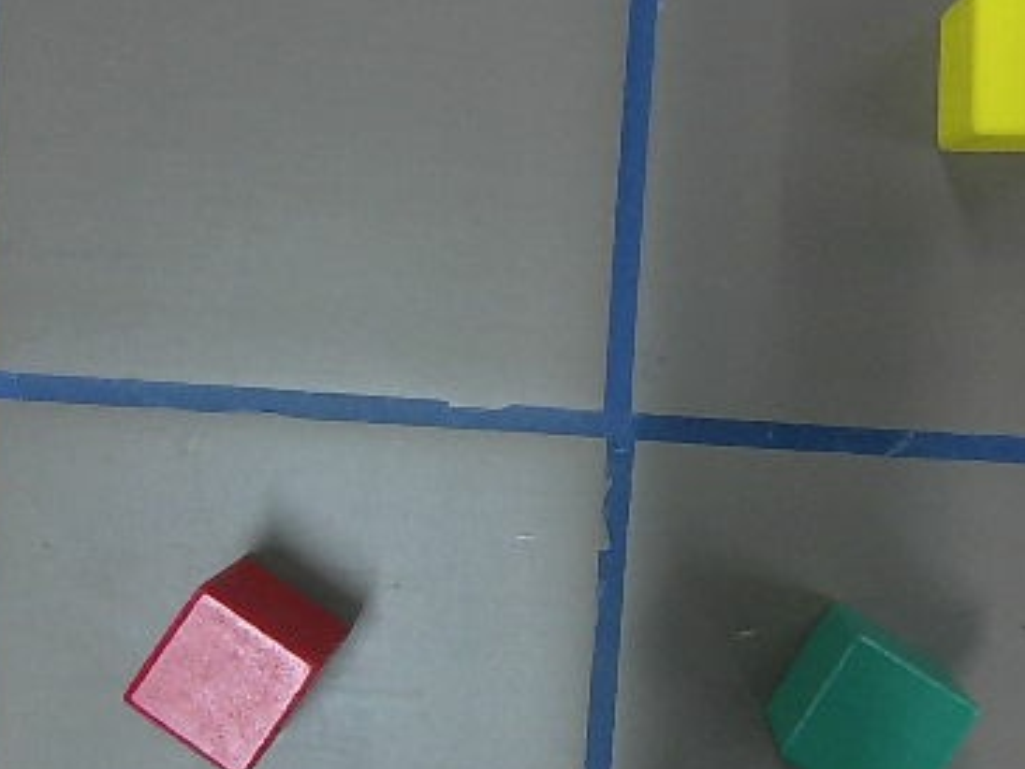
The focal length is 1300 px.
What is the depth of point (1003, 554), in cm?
47.8
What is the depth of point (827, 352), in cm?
47.4
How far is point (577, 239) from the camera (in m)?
0.472
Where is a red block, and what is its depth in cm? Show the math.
Position in the image: (245, 649)
Edges: (183, 739), (289, 587)
Span in the image = sqrt((289 - 183)^2 + (739 - 587)^2) = 185 px
Real span ≈ 6.3 cm
Distance from the camera = focal length * real span / span in the image = 1300 * 6.3 / 185 = 44.3 cm
